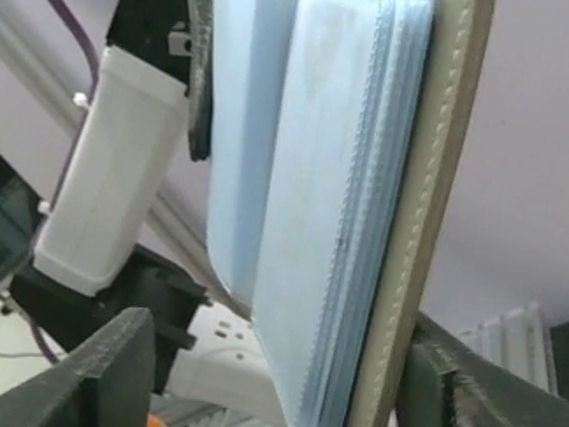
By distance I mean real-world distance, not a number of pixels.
Q1. How far off is point column 341, row 160 from point column 557, row 310? Answer in a sentence.
A1. In the real scene, point column 557, row 310 and point column 341, row 160 are separated by 73.9 centimeters, point to point.

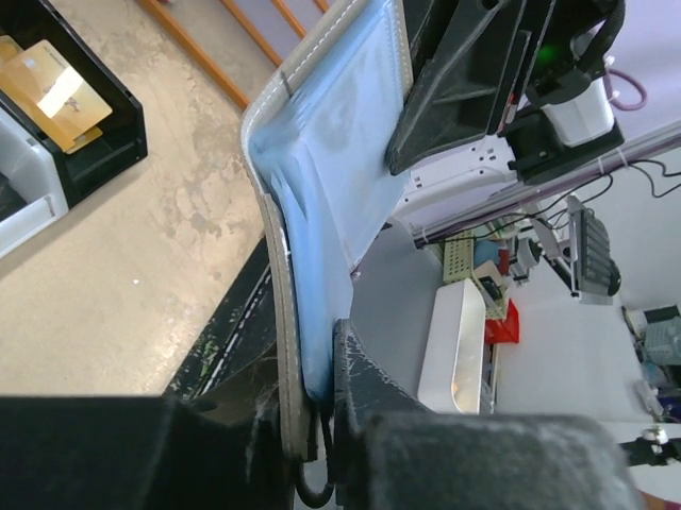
Q2. How far off is point column 633, row 315 from point column 391, row 132? Answer in a sentence.
A2. In the real scene, point column 391, row 132 and point column 633, row 315 are separated by 341.1 centimeters, point to point.

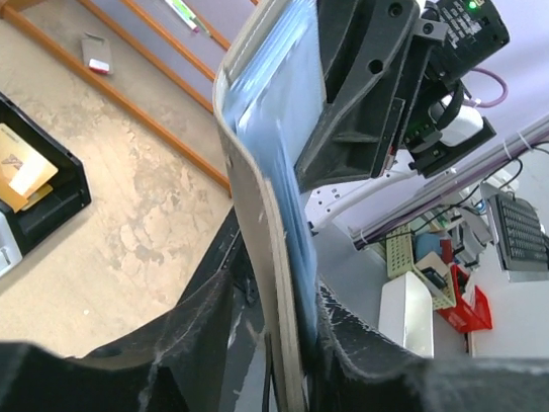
Q3. How far off is point column 83, row 181 from point column 480, row 323? Answer in a sentence.
A3. In the real scene, point column 480, row 323 and point column 83, row 181 are separated by 326.9 centimeters, point to point.

